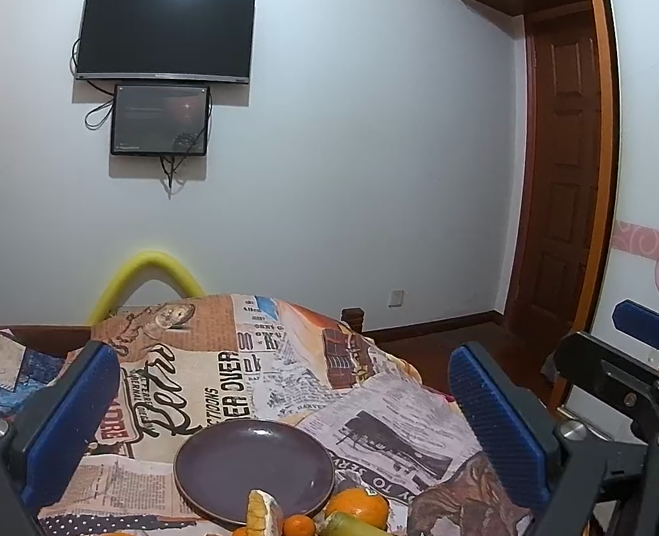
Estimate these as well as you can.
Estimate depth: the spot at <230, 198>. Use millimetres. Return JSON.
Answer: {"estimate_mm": 1658}
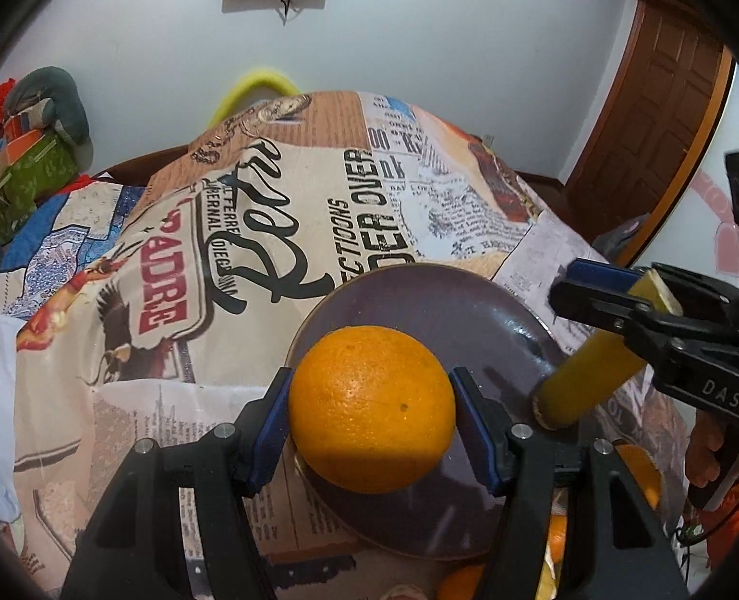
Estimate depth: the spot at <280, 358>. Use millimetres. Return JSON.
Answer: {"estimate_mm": 170}
